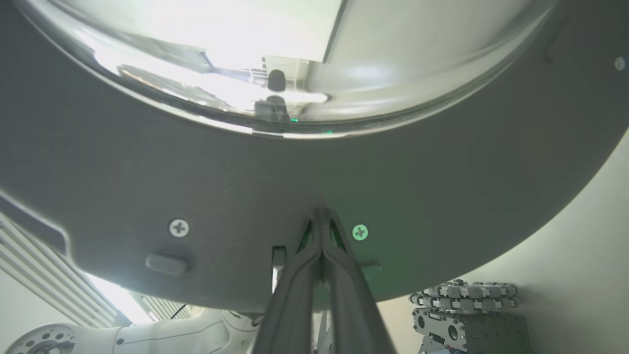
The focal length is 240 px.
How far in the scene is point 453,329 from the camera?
319 millimetres

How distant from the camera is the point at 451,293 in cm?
32.4

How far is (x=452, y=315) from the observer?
324mm

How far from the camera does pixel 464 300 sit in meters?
0.314
